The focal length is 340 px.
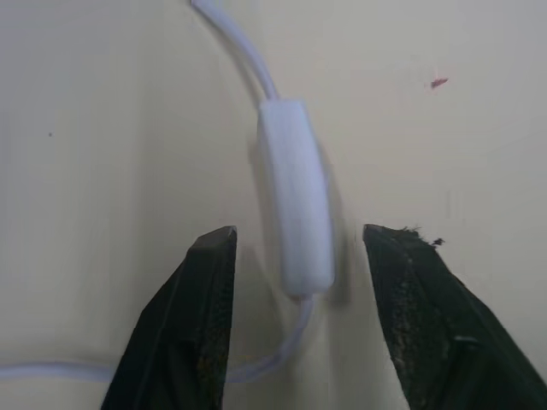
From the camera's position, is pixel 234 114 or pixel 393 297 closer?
pixel 393 297

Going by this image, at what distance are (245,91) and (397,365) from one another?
0.341ft

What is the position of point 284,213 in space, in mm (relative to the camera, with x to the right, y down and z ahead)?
(3, 2, 99)

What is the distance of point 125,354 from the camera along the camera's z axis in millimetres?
61

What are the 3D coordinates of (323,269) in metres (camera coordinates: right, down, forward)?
(0.014, 0.018, 0.095)

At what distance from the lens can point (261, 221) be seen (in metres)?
0.12

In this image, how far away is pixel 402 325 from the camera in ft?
0.24

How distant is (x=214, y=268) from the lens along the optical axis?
0.07 m

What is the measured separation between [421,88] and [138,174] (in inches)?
4.61

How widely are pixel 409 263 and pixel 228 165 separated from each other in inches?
2.87

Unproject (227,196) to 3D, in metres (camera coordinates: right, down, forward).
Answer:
(-0.016, -0.004, 0.120)

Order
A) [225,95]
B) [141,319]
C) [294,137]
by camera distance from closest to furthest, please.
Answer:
[141,319], [294,137], [225,95]

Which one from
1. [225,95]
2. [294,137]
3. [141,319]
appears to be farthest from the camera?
[225,95]

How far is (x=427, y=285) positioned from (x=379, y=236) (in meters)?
0.02

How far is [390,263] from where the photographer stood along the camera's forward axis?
8.2 cm

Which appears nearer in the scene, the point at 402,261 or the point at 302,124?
the point at 402,261

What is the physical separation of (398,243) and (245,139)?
0.07 metres

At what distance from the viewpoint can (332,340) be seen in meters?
0.11

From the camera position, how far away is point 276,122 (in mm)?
106

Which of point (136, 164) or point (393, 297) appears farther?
point (136, 164)

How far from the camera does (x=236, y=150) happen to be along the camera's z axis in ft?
0.41

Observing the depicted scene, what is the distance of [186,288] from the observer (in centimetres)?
7.1
